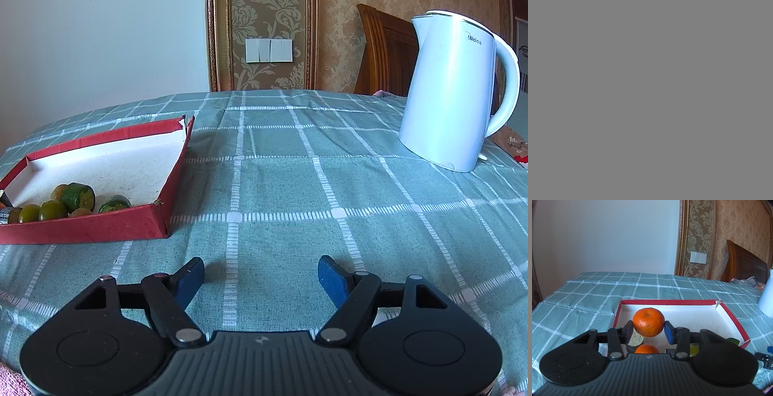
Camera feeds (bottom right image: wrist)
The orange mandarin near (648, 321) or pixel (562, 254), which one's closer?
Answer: the orange mandarin near (648, 321)
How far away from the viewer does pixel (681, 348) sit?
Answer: roughly 3 inches
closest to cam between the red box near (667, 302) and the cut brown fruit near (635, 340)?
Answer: the cut brown fruit
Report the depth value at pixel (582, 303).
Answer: roughly 13 inches
